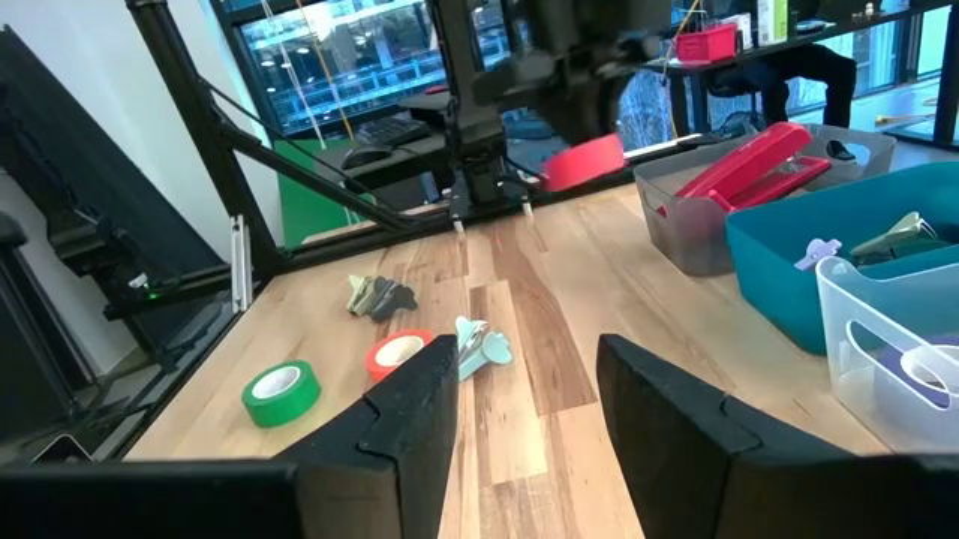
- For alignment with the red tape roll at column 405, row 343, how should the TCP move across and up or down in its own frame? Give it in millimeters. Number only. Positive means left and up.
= [+86, -158]
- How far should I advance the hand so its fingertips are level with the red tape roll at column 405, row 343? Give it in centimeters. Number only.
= 28.7
